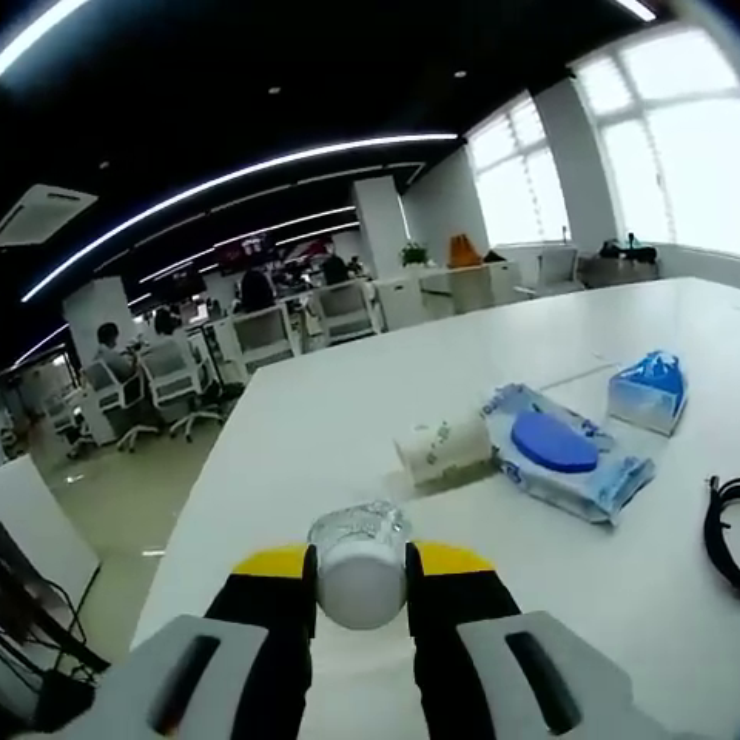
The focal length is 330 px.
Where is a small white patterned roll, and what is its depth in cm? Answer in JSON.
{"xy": [443, 449], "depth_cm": 30.6}
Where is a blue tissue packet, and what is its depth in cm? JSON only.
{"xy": [646, 389], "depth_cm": 28.6}
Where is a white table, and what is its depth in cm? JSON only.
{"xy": [344, 424], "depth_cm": 50.3}
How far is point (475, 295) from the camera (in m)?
3.48
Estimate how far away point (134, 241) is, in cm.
404.5
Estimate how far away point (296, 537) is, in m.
0.30
